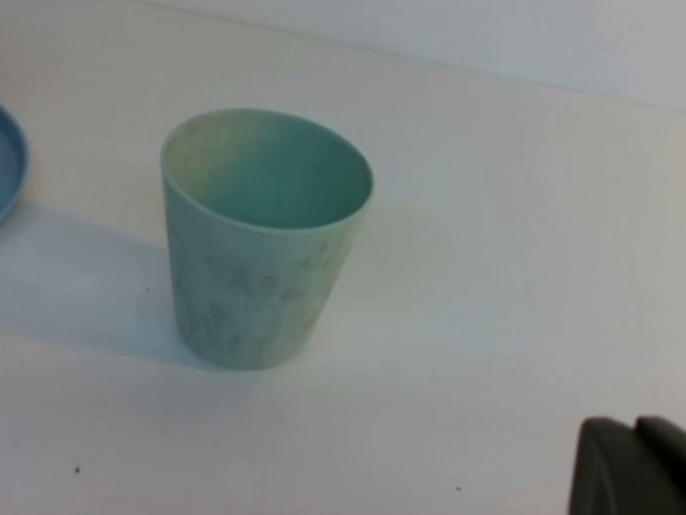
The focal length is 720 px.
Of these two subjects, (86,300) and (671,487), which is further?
(86,300)

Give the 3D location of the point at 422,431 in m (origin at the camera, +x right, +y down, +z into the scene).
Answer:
(0.033, 0.073, 0.301)

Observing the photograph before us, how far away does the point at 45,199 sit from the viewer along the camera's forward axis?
36.7cm

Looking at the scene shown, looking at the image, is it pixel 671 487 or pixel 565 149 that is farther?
pixel 565 149

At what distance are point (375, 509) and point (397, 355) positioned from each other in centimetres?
8.2

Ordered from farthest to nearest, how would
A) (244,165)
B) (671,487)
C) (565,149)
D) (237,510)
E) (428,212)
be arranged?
(565,149)
(428,212)
(244,165)
(237,510)
(671,487)

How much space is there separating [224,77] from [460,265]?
22.2 centimetres

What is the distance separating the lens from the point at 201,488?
261mm

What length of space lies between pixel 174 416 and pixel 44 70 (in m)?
0.284

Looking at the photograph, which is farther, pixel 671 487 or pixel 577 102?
pixel 577 102

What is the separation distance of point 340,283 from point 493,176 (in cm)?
16.4

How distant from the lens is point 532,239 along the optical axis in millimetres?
427

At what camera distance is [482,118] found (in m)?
0.534

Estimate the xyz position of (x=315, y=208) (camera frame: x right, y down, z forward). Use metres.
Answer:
(-0.012, -0.021, 0.305)

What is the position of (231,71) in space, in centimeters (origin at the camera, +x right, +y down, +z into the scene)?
(-7.8, -13.0, 51.1)

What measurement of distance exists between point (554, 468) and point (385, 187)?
20.0 centimetres

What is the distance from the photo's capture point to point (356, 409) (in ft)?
0.992

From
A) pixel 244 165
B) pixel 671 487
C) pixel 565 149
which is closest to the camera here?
pixel 671 487

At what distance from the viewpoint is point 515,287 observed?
39.0cm

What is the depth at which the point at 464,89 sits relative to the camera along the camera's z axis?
56.4cm

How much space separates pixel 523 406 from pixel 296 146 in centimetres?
15.3

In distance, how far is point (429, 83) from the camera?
1.834 feet

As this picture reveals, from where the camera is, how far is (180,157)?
0.897 ft
